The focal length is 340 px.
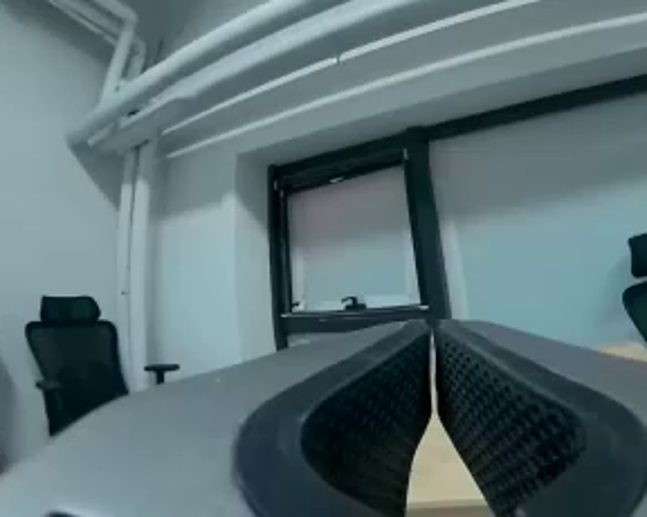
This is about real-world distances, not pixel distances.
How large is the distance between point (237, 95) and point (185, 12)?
52.87 inches

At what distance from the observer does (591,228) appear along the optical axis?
1.13 meters

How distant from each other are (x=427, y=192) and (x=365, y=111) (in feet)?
1.50

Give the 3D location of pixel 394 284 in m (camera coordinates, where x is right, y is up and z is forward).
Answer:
(0.329, -0.130, 1.633)

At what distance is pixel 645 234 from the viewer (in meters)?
0.90

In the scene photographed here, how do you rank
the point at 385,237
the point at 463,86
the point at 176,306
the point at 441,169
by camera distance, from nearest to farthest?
the point at 463,86 < the point at 441,169 < the point at 385,237 < the point at 176,306

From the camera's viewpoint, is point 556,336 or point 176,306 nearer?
point 556,336

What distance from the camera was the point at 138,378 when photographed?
188.0 centimetres

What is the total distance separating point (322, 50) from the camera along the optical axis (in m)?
1.15

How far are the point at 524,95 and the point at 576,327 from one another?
1.03 m

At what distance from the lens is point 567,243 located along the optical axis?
3.913 ft

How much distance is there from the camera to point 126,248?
1954mm

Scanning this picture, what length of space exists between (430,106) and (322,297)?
3.650ft

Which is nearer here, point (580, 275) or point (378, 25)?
point (378, 25)

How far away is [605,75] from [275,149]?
1.60 metres

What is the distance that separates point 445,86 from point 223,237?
1291 millimetres

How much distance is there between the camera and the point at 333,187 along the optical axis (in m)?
1.79

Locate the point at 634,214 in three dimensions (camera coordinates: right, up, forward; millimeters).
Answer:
(1253, 100, 1021)

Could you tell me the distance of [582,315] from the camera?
1.18 meters

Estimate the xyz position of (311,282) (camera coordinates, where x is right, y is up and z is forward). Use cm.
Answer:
(-6.6, -12.6, 189.4)

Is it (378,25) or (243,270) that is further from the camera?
(243,270)

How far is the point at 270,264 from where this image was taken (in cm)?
192.1

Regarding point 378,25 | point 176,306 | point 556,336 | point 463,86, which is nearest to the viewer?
point 378,25
